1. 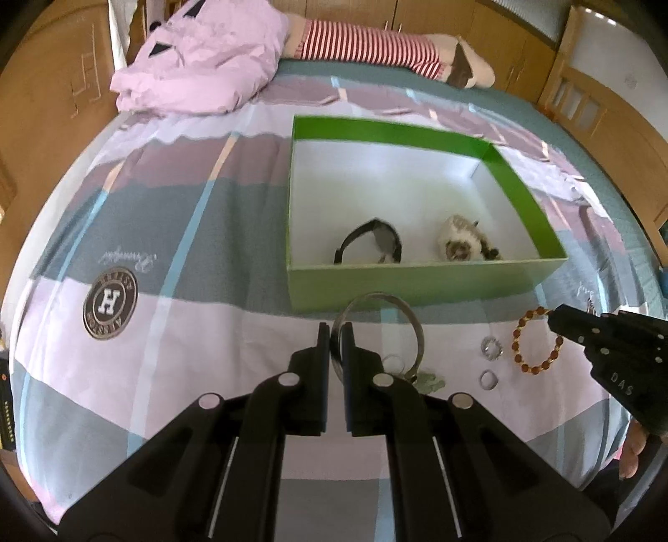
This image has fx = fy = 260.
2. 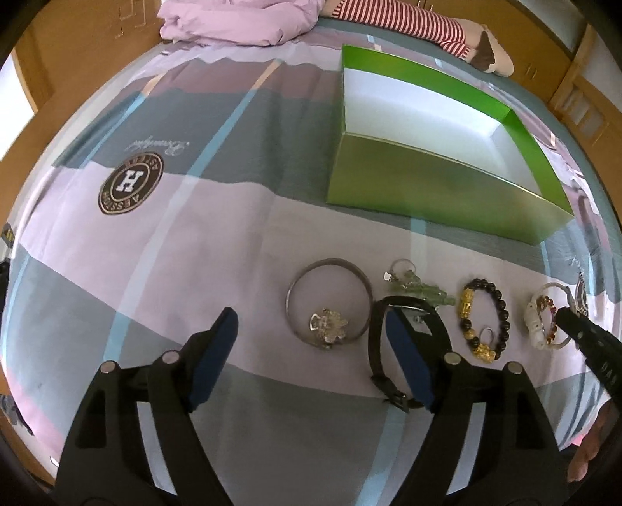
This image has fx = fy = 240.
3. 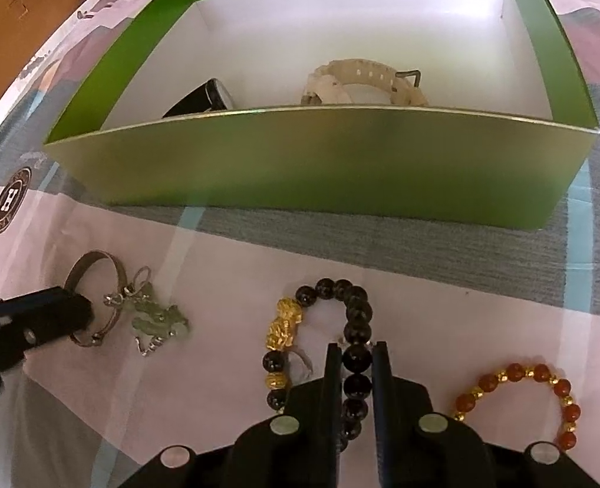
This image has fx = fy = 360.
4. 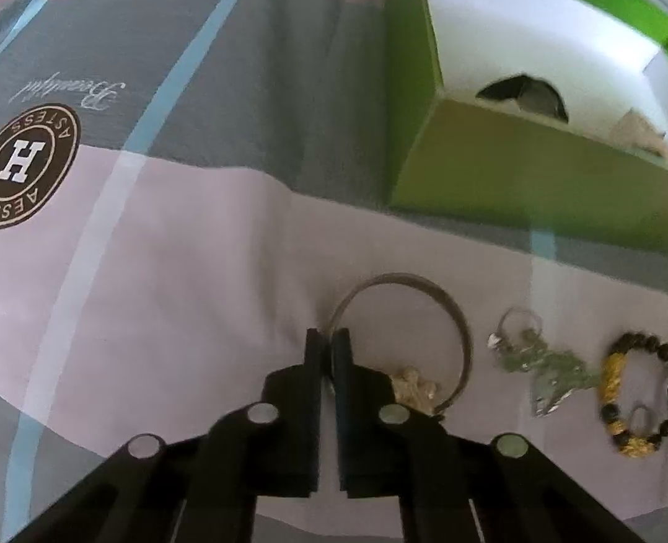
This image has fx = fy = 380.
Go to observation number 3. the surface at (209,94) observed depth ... 21 centimetres
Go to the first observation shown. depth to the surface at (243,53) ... 40 centimetres
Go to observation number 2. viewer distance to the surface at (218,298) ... 15 centimetres
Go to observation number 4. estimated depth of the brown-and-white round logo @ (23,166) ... 15 centimetres
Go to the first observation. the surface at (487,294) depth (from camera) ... 22 centimetres
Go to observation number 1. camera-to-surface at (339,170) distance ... 31 centimetres
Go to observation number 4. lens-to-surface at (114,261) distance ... 14 centimetres
